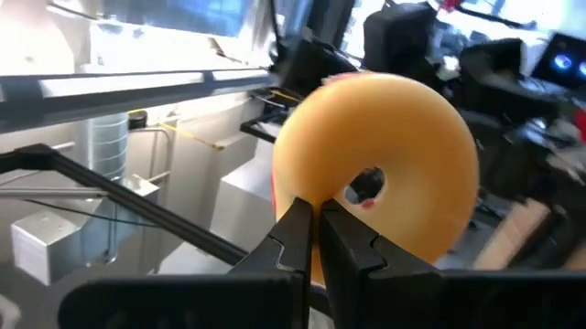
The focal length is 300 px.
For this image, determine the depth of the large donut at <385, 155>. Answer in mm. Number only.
102
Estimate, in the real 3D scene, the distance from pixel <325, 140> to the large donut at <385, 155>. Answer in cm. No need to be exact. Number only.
2
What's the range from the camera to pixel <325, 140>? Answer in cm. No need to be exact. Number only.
10
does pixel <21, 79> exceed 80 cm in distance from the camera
yes
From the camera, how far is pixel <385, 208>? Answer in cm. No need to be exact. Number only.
11
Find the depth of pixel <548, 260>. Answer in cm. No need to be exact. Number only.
42
